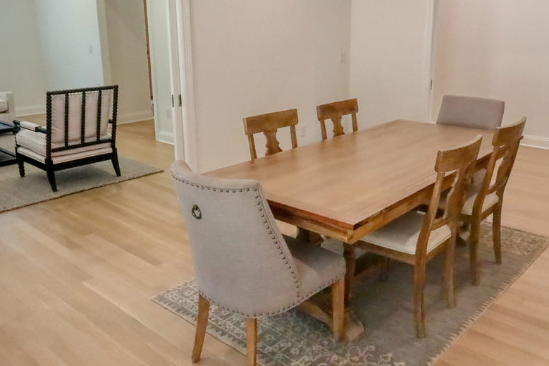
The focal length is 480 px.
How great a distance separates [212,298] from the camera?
197 centimetres

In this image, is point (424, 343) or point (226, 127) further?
point (226, 127)

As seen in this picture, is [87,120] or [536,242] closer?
[536,242]

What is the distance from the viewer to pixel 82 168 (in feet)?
16.8

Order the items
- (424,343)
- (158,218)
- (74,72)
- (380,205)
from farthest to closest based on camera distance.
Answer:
(74,72), (158,218), (424,343), (380,205)

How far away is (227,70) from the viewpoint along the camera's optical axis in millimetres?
4018

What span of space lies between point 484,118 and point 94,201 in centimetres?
315

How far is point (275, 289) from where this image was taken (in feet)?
5.99

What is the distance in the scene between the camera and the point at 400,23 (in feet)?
15.2

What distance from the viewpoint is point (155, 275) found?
292 cm

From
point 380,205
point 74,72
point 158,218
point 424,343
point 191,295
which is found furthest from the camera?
point 74,72

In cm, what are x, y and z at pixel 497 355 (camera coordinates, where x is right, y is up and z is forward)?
(100, -76, 210)

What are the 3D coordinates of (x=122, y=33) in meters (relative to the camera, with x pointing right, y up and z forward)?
(-2.09, 2.10, 6.73)

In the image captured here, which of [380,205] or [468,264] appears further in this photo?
[468,264]

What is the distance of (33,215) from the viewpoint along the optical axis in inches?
153

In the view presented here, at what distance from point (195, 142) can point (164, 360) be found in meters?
2.06

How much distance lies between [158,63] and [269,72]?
6.90 ft

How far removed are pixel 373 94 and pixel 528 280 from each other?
112 inches

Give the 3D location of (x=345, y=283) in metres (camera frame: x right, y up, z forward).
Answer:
(0.35, -0.47, 2.28)

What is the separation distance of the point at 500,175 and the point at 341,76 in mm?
2800

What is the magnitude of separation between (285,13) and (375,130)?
70.3 inches

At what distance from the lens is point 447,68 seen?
5843 millimetres

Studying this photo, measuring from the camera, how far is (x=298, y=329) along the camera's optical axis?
2378mm
